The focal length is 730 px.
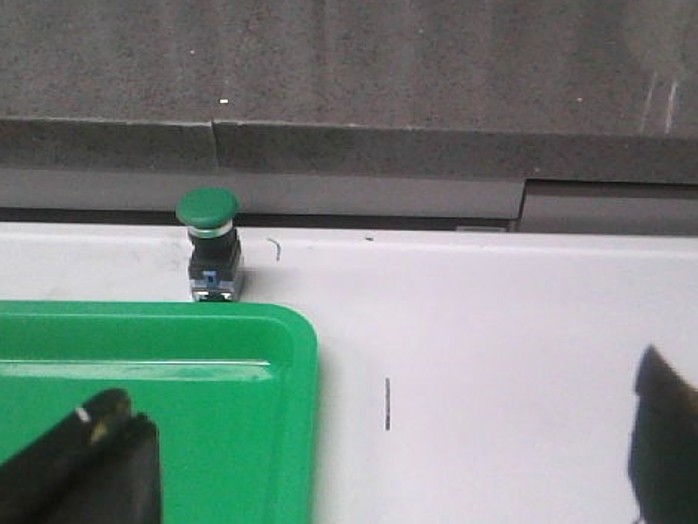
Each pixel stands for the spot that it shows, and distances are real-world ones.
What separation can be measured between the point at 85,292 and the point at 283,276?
0.441 feet

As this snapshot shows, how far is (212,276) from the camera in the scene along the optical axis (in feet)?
1.583

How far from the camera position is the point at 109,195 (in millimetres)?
559

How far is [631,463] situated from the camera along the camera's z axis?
4.60 inches

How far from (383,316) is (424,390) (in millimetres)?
67

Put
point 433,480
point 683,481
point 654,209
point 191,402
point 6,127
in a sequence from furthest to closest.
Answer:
1. point 654,209
2. point 6,127
3. point 191,402
4. point 433,480
5. point 683,481

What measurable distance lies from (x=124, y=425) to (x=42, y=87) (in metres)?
0.491

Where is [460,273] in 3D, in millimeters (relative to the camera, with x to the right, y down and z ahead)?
(81, 8, 528)

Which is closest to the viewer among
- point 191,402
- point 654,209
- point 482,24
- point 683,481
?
point 683,481

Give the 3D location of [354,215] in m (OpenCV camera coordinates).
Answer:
(0.005, -0.037, 0.570)

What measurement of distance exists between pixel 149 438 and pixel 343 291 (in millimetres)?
395

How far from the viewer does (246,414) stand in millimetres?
433

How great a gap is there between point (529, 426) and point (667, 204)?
22.7 centimetres

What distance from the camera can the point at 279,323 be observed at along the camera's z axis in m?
0.447

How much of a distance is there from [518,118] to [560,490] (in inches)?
9.90

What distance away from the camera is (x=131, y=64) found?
0.564 meters

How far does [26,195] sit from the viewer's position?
564mm

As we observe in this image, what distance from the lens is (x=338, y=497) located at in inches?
15.50

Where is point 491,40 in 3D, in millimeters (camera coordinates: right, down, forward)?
(120, -185, 606)

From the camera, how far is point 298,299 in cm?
50.7

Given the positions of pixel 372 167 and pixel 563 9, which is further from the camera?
pixel 563 9

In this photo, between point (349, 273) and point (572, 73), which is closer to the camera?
point (349, 273)

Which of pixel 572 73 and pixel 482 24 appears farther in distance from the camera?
pixel 482 24
